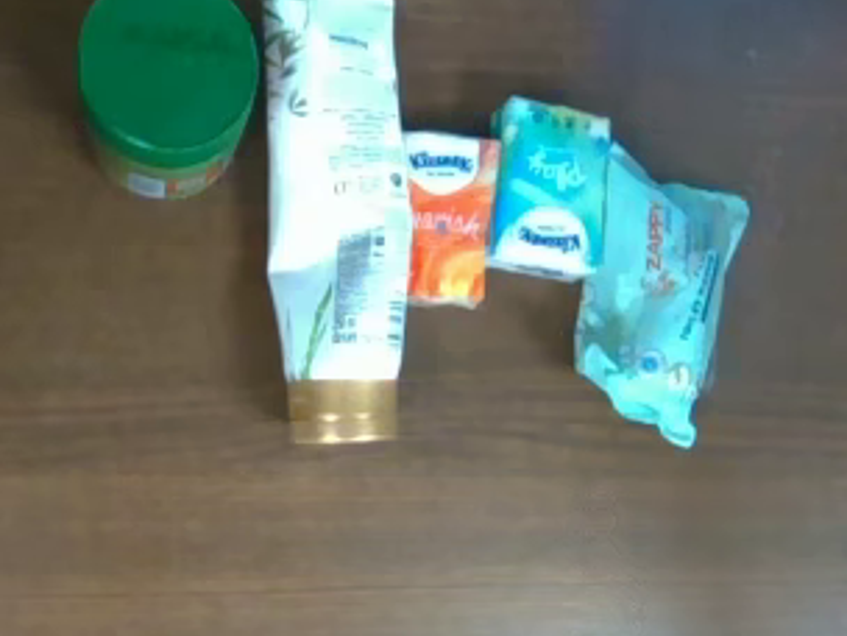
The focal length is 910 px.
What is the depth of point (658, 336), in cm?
40.9
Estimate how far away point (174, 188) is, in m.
0.39
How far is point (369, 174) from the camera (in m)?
0.38
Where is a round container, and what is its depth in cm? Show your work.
Position in the image: (168, 48)
Opposite edges: (82, 85), (254, 85)
Apparent size = 254 - 82 = 172 px
True size ≈ 6.2 cm
Depth = focal length * true size / apparent size = 910 * 6.2 / 172 = 32.8 cm
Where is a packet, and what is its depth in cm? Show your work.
Position in the image: (650, 297)
Opposite edges: (624, 416), (679, 189)
Apparent size = sqrt((679 - 624)^2 + (416 - 189)^2) = 234 px
True size ≈ 11.1 cm
Depth = focal length * true size / apparent size = 910 * 11.1 / 234 = 43.2 cm
